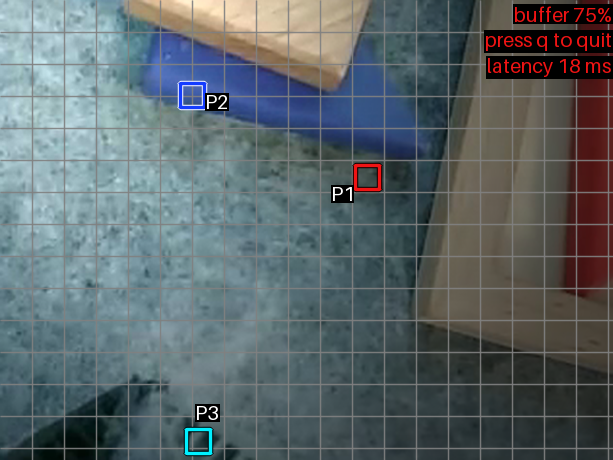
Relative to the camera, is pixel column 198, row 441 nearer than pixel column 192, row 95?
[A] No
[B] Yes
B

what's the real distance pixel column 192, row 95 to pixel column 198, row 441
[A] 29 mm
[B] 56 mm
B

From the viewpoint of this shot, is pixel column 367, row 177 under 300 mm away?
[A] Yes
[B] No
A

